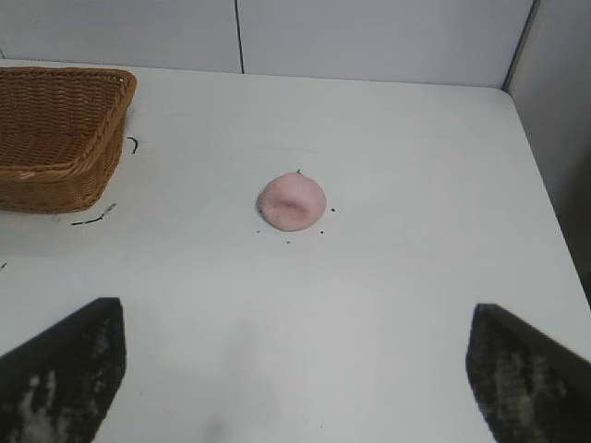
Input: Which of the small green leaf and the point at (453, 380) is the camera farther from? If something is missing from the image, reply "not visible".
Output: not visible
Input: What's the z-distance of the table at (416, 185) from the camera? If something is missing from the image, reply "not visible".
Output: about 534 mm
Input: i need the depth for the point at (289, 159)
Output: about 561 mm
